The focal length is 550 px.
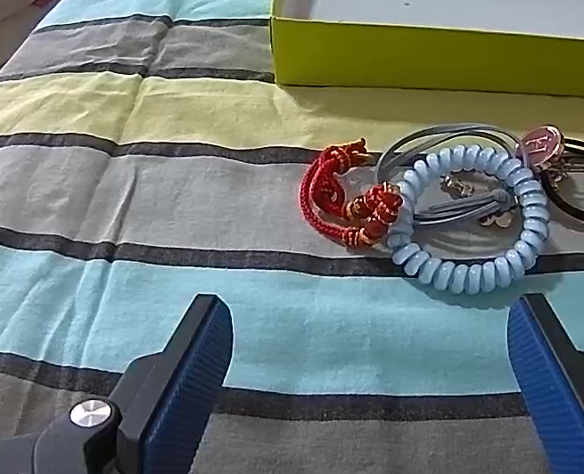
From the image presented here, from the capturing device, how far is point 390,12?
0.278 metres

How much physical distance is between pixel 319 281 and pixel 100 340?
7.4cm

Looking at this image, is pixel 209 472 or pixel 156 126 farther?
pixel 156 126

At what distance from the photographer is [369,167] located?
0.209 metres

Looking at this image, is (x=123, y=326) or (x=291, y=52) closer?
(x=123, y=326)

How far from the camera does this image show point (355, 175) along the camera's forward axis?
8.16 inches

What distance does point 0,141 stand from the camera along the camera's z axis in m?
0.227

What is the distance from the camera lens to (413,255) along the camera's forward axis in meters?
0.173

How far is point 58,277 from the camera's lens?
0.597 feet

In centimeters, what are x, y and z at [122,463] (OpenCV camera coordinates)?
(-2.7, 3.5, 7.7)

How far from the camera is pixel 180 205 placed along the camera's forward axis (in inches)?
7.96

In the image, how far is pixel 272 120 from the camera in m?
0.228

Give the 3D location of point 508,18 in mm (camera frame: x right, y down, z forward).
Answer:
(120, -121, 271)

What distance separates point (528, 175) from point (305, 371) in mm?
97

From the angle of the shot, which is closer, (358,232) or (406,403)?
(406,403)

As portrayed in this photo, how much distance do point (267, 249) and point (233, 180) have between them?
36 millimetres

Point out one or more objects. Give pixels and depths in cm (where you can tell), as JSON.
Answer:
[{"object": "red cord", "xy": [345, 193]}, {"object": "striped cloth", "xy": [219, 250], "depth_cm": 18.8}, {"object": "blue coil", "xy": [473, 217], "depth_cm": 17.8}]

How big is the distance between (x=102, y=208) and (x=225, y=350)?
107 millimetres
